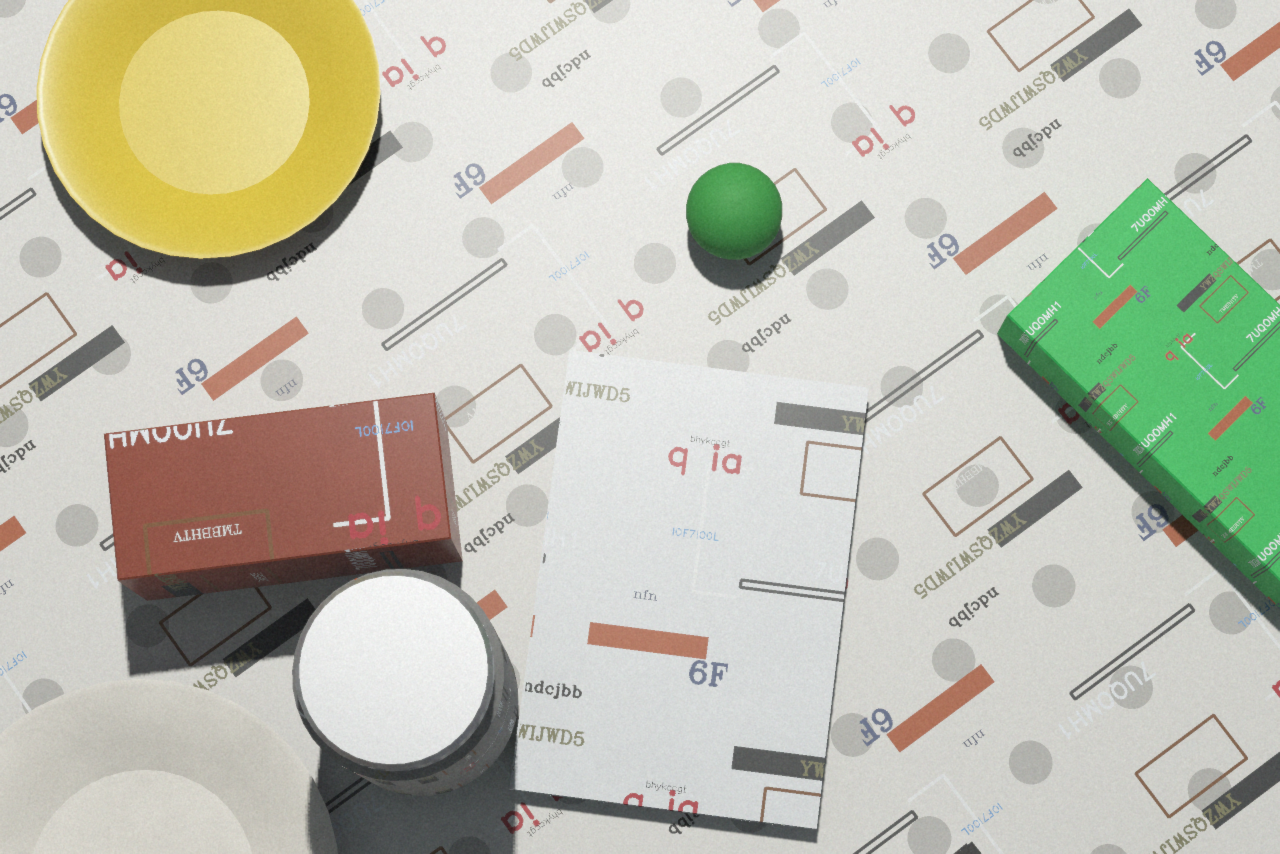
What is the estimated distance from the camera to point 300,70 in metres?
1.293

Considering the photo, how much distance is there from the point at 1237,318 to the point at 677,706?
0.294m

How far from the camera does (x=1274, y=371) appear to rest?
1.230m

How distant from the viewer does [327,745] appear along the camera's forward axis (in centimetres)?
112.0

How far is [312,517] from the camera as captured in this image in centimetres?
118.8

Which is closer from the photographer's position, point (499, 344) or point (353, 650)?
point (353, 650)

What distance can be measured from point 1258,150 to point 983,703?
280 millimetres

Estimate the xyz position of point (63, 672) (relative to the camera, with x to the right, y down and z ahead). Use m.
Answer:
(-0.251, 0.107, 1.249)

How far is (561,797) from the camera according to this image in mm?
1238

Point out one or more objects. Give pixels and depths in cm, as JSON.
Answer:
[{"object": "jar", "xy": [405, 682], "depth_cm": 110.7}, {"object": "box", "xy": [282, 497], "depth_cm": 119.0}]

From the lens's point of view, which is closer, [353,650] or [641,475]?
[353,650]

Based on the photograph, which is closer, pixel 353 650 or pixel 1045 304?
pixel 353 650

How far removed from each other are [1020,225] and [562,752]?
0.312 meters

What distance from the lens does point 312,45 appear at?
1291mm

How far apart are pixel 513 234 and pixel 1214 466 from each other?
1.065 ft

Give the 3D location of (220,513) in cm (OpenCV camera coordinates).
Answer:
(-17.4, 3.6, 118.9)

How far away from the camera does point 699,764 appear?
1.229m

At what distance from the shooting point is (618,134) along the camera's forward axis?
1291 mm
